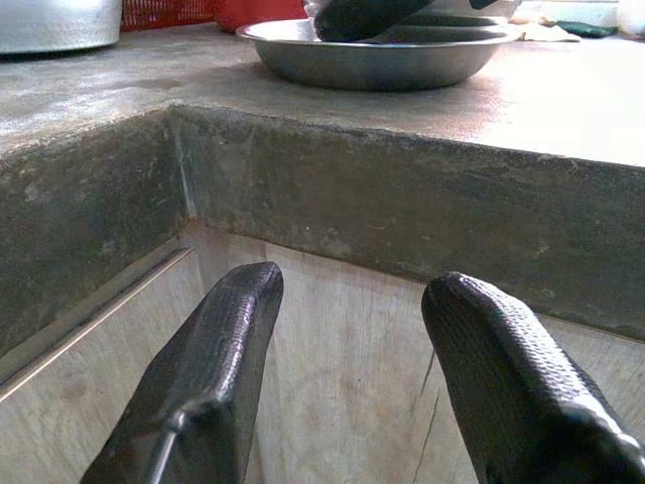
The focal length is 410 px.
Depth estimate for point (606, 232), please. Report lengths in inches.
6.4
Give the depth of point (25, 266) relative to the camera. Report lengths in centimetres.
17.1
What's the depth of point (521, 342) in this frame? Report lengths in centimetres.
6.7
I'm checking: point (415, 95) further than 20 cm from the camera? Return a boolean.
True
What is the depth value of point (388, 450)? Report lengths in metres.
0.363
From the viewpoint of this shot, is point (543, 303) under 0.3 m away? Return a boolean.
True
